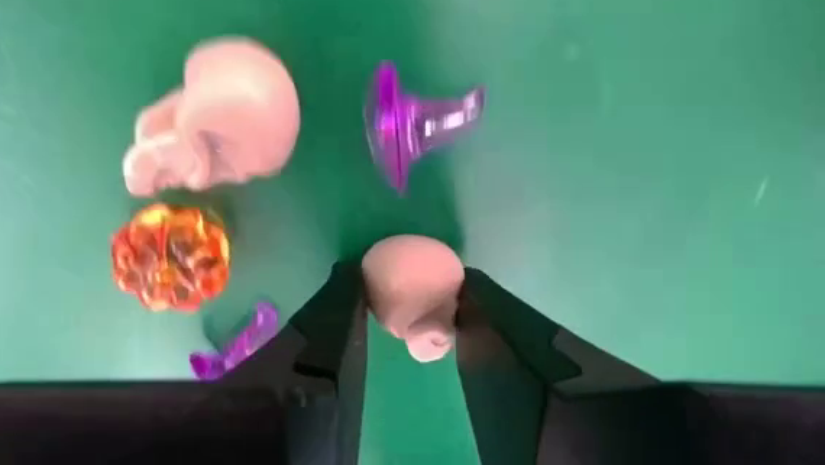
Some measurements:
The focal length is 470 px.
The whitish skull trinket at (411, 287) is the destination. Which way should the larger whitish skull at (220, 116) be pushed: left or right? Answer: Right.
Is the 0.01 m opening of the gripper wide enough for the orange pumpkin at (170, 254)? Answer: No.
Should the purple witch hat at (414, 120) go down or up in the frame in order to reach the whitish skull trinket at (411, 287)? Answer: Down.
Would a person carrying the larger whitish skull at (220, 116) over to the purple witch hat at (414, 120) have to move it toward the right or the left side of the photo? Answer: Right.
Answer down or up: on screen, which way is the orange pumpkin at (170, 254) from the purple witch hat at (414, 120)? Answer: Down.
